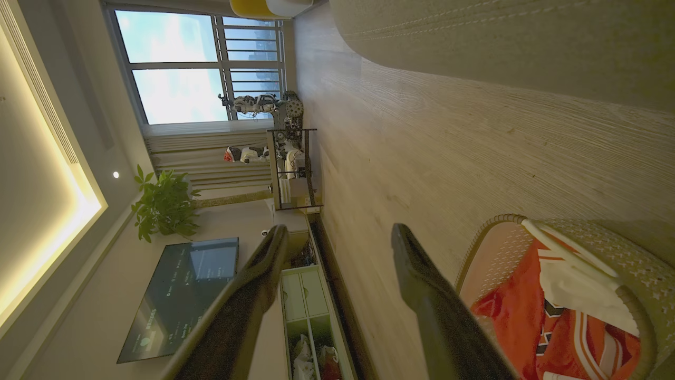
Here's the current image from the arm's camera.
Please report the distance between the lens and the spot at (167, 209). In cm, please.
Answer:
312.1 cm, roughly.
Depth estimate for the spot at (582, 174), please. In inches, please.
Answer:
It's 15.6 in away.
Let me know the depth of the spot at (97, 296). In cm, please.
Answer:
Roughly 241.7 cm.
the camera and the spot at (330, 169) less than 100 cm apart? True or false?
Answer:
false
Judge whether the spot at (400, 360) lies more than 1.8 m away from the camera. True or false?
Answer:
false
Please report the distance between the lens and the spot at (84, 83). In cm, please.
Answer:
Close to 292.5 cm.
